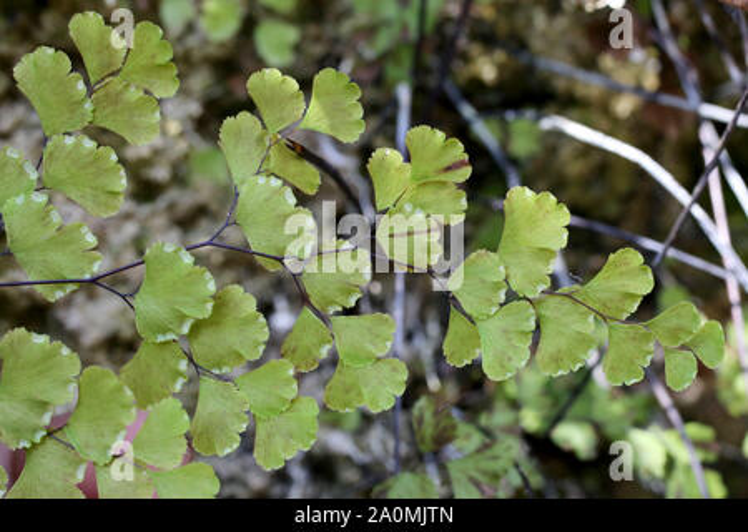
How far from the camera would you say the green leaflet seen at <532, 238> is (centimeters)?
11.5 centimeters
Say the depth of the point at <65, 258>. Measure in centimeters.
11.1 centimeters
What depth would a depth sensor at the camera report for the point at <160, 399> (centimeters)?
11.4 centimeters
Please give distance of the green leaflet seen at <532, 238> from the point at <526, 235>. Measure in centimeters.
0.1 centimeters
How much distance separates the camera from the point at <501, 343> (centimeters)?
11.5 centimeters
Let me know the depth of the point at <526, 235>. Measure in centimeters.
11.6 centimeters
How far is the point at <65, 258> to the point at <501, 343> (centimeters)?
6.0 centimeters
